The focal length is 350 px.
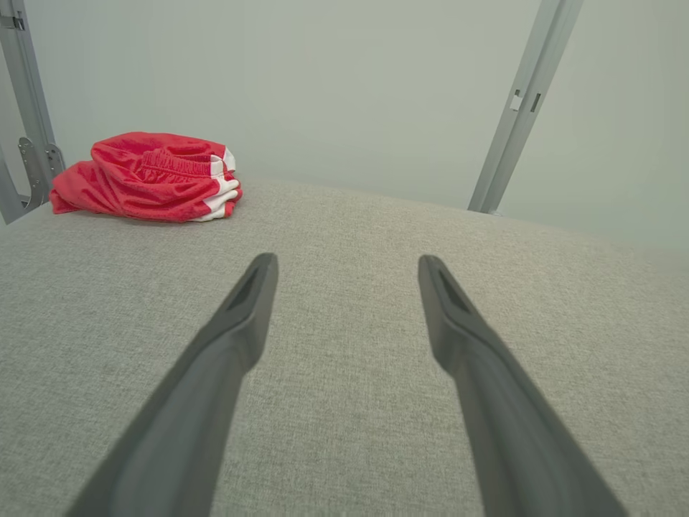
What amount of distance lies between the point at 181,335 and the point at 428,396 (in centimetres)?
16.6

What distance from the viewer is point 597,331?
0.29 metres

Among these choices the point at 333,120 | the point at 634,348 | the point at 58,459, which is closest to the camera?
the point at 58,459

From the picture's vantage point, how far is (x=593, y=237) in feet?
1.55

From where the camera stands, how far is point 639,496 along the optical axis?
192 mm

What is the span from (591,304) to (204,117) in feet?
2.42

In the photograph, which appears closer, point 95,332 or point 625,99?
point 95,332

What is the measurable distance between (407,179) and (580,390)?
596mm

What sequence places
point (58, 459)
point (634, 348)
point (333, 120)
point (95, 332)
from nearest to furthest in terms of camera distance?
point (58, 459)
point (95, 332)
point (634, 348)
point (333, 120)

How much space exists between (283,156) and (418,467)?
2.240 feet

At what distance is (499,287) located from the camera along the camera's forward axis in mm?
322

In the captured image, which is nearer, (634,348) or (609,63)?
(634,348)

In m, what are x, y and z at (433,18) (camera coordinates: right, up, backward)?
(0.161, 0.431, -0.605)

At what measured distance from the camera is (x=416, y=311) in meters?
0.28

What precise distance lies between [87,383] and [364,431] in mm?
163

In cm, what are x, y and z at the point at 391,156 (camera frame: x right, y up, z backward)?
(10.2, 22.2, -74.7)

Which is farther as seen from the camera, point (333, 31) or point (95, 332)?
point (333, 31)

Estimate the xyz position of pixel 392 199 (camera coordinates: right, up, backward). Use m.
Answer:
(0.066, 0.082, -0.476)

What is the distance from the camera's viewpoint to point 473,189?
0.78 meters

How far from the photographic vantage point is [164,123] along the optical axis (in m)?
0.73

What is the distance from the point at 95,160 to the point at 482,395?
39.7 centimetres

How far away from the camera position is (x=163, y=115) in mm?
720

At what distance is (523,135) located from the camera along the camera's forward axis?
0.72 metres
